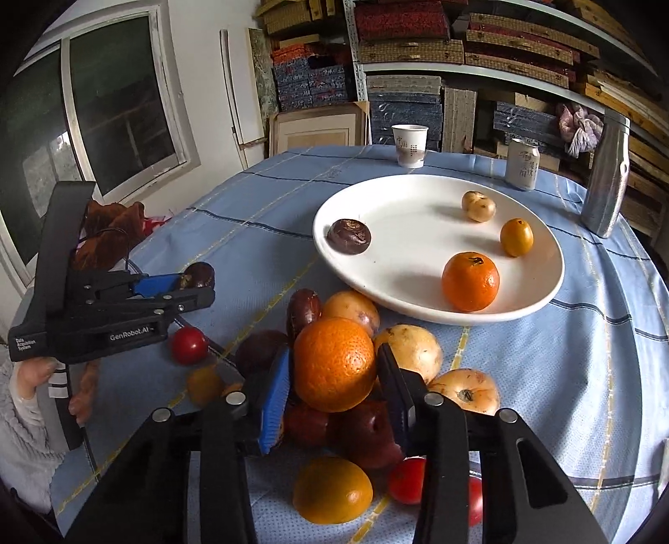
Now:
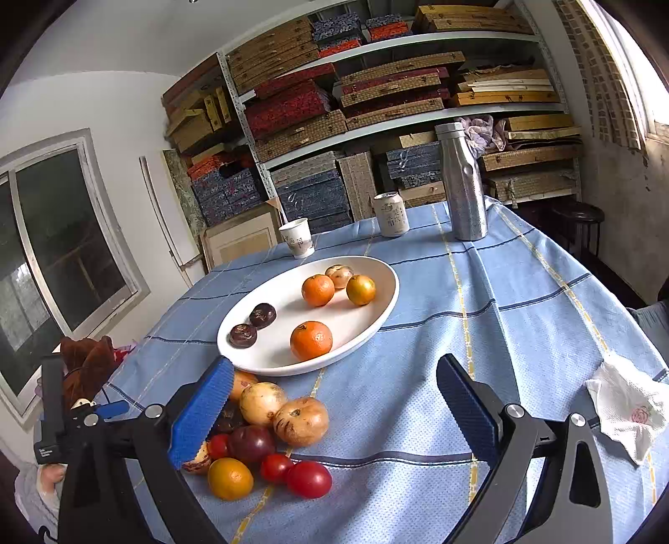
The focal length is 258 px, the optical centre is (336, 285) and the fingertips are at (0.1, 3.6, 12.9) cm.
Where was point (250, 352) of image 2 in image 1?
[360, 262]
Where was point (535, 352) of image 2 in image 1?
[648, 388]
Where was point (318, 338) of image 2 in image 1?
[490, 283]
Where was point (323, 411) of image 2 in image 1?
[498, 396]
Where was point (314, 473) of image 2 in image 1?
[477, 498]
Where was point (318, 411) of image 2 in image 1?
[496, 399]
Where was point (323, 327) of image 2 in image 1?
[496, 271]
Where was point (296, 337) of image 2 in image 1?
[464, 271]
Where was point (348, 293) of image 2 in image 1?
[504, 235]
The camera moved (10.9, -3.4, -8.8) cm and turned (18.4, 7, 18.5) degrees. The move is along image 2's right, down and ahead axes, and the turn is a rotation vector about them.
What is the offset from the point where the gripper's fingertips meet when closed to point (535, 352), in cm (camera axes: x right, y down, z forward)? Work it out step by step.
Match in image 1: (648, 388)
Lens distortion: too large to triangulate
Depth by eye ~ 17.7 cm
Right of the camera ~ 18.1 cm
Down from the camera ~ 6.1 cm
Offset = (right, down, depth) - fingertips = (18.1, 6.1, 17.7) - (0.1, 3.6, 12.9) = (18.0, 2.5, 4.8) cm
Between the fingers? no
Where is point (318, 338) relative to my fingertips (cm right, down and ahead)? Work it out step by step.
Match in image 1: (490, 283)
Lens distortion: too large to triangulate
Depth by eye ~ 25.3 cm
Right of the camera = (x - centre x) * depth / focal length = (318 - 336) * 25.3 / 258 = -1.8 cm
Down from the camera = (y - centre y) * depth / focal length = (338 - 285) * 25.3 / 258 = 5.2 cm
Offset = (right, down, depth) - fingertips = (-1.8, 5.2, 25.3) - (0.1, 3.6, 12.9) = (-1.9, 1.6, 12.4) cm
Between the fingers? no
